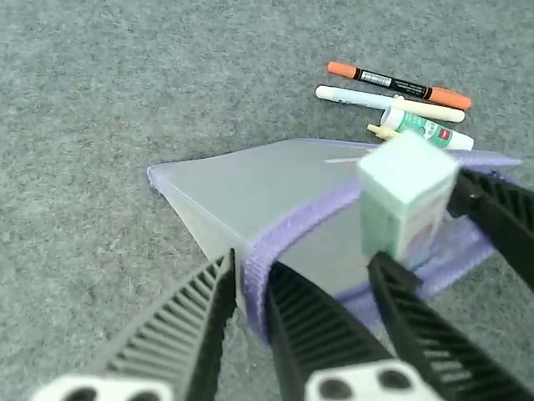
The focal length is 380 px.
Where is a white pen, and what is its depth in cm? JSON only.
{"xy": [330, 93], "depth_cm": 34.0}
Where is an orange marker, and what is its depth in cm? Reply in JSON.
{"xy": [438, 95], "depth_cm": 35.8}
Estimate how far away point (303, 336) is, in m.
0.09
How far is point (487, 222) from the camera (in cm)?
12.3
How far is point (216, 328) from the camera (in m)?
0.10
